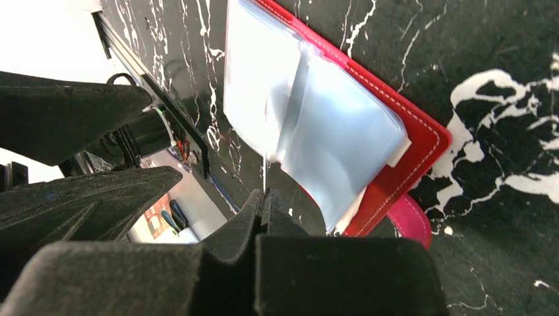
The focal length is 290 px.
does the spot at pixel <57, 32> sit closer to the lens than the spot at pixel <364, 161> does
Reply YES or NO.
NO.
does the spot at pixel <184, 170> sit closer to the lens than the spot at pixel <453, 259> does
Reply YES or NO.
NO.
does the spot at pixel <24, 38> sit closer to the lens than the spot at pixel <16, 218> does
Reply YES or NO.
NO.
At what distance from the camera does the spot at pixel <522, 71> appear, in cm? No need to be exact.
9
